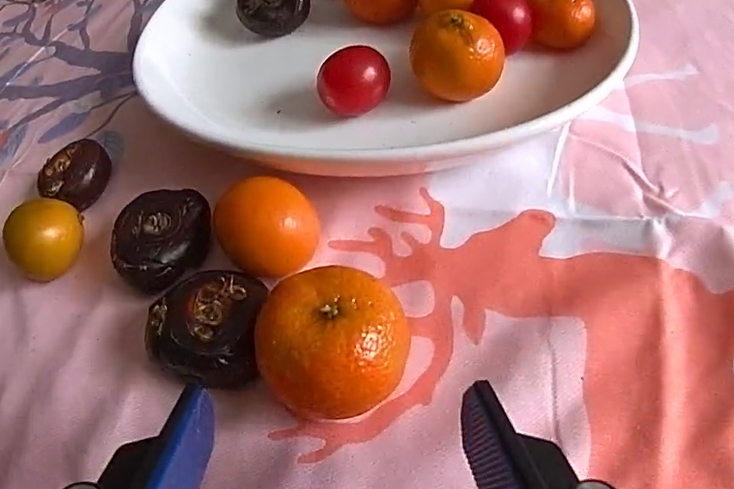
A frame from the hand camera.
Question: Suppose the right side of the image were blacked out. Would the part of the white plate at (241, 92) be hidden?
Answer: no

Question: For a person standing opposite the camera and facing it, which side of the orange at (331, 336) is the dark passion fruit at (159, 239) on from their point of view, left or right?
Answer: right

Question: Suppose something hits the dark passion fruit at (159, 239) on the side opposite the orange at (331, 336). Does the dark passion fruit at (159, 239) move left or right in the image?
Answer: right

